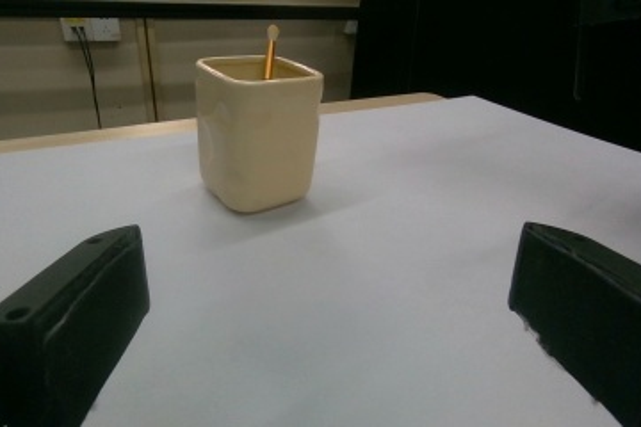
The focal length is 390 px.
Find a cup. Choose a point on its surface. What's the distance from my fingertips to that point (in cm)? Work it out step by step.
Where the fingertips would meet: at (323, 238), depth ≈ 11.4 cm
Cup: at (257, 118), depth ≈ 27.3 cm
Forward = object depth - fingertip depth = 27.3 - 11.4 = 15.9 cm
Right of the fingertips ≈ -3.3 cm
Down from the fingertips ≈ -7.5 cm
Distance = sqrt(forward^2 + right^2 + down^2) = sqrt(15.9^2 + (-3.3)^2 + (-7.5)^2) = 17.9 cm
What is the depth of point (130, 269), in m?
0.077
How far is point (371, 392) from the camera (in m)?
0.196
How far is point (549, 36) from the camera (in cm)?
106.8
